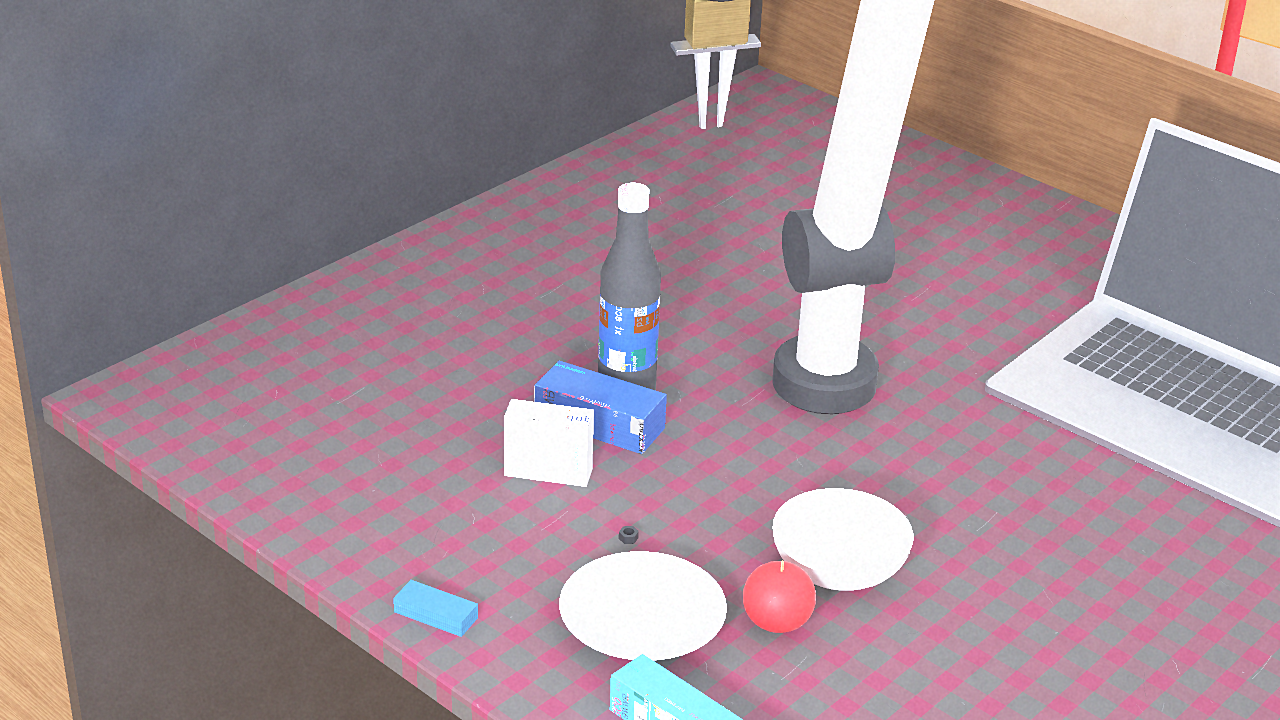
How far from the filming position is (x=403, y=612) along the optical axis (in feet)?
5.985

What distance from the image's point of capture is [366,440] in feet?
6.698

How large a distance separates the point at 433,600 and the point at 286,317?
1.693ft

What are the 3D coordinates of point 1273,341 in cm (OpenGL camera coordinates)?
(66.0, 1.9, -216.8)

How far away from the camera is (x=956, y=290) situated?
2314 mm

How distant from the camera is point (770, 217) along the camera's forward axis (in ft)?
7.996

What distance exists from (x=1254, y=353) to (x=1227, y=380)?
5.1 centimetres

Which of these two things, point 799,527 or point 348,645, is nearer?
point 799,527

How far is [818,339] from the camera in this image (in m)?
2.082

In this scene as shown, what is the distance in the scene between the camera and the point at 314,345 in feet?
7.149

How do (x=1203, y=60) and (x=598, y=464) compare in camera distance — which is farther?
(x=1203, y=60)

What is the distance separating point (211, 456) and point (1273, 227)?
1102 mm

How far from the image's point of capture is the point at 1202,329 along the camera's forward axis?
2214 mm

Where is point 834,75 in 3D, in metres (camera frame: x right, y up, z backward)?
(0.252, 0.369, -2.695)

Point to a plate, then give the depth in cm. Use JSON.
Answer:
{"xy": [642, 605], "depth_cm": 184.2}

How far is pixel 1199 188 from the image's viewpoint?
2.193 metres

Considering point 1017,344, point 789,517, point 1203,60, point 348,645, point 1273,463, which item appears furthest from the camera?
point 1203,60

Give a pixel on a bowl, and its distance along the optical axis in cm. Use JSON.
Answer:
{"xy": [843, 537], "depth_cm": 193.0}

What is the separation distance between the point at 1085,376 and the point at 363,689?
3.462 feet
